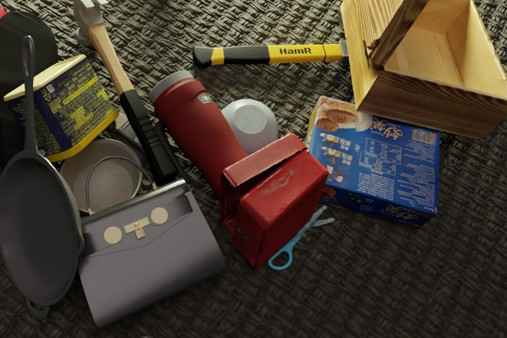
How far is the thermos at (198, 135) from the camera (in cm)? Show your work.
Opposite edges: (149, 93), (221, 192)
Actual size parallel to the image plane ≈ 18.5 cm
Size in pixels = √((221 − 149)² + (192 − 93)²) = 122 px
Focal length ≈ 550 px
Distance from the camera = focal length × actual size ÷ size in pixels = 550 × 18.5 ÷ 122 = 83.4 cm
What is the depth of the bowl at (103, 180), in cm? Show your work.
Opposite edges: (72, 191), (138, 157)
Actual size parallel to the image plane ≈ 10.8 cm
Size in pixels = √((138 − 72)² + (191 − 157)²) = 74 px
Distance from the camera = focal length × actual size ÷ size in pixels = 550 × 10.8 ÷ 74 = 80.3 cm
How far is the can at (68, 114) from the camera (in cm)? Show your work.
Opposite edges: (17, 122), (95, 72)
Actual size parallel to the image plane ≈ 13.1 cm
Size in pixels = √((95 − 17)² + (122 − 72)²) = 93 px
Distance from the camera = focal length × actual size ÷ size in pixels = 550 × 13.1 ÷ 93 = 77.5 cm
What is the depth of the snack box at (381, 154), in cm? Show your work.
Opposite edges: (305, 145), (438, 180)
Actual size parallel to the image plane ≈ 21.6 cm
Size in pixels = √((438 − 305)² + (180 − 145)²) = 138 px
Distance from the camera = focal length × actual size ÷ size in pixels = 550 × 21.6 ÷ 138 = 86.1 cm
